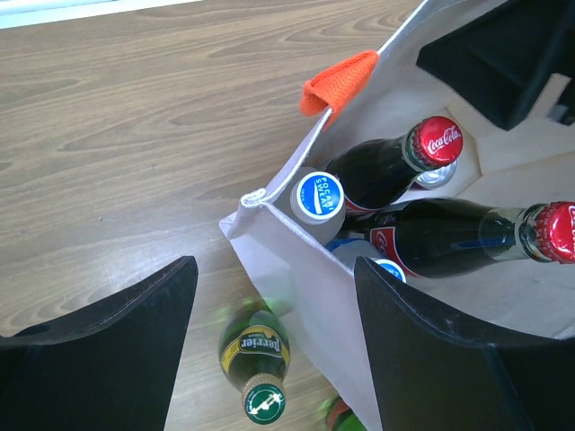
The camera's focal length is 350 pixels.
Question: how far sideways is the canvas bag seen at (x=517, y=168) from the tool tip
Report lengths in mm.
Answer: I'd say 260 mm right.

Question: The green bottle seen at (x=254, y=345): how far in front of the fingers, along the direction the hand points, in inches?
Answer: Estimated 0.8 in.

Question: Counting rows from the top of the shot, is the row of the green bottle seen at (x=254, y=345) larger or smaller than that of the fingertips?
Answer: The row number is larger for the green bottle seen at (x=254, y=345).

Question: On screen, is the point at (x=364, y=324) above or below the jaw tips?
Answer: In the 2D image, the point at (x=364, y=324) is below the jaw tips.

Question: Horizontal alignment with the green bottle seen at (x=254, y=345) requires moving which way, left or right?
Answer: Left!

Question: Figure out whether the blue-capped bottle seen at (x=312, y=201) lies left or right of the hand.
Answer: Pretty sure it's right.

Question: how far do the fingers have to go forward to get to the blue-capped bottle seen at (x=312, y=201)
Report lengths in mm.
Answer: Roughly 61 mm ahead of the tips.

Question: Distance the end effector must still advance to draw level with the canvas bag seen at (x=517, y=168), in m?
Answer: Around 0.211 m forward.

